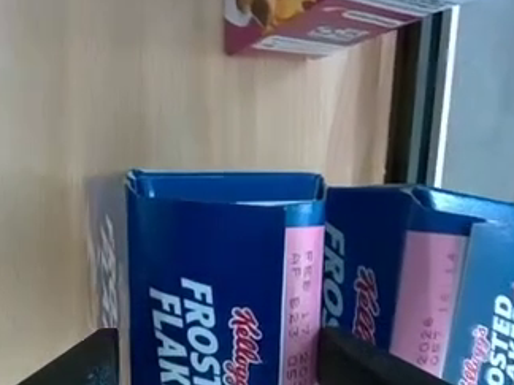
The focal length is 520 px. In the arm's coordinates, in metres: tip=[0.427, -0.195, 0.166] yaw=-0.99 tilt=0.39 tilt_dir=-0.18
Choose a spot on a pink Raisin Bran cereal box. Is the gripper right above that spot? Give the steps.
Pink Raisin Bran cereal box: pixel (292, 19)
Going straight down, the gripper lands at: (231, 354)
Error right in the image ≈ 0.040 m
Error up in the image ≈ 0.093 m
Image right, in the arm's axes = (cos(yaw), sin(yaw)) = (cos(-0.99), sin(-0.99)) = (0.549, -0.836)
Image up, in the arm's axes = (-sin(yaw), cos(yaw)) = (0.836, 0.549)
Move = error right × image right + error up × image up = 0.040 × (0.549, -0.836) + 0.093 × (0.836, 0.549) = (0.100, 0.018) m
Target = tip + move = (0.427, -0.195) + (0.100, 0.018) = (0.527, -0.177) m
Length of the move = √(0.100² + 0.018²) = 0.102 m
Lined up (within 0.02 m)? 0.102 ≥ 0.02, so no
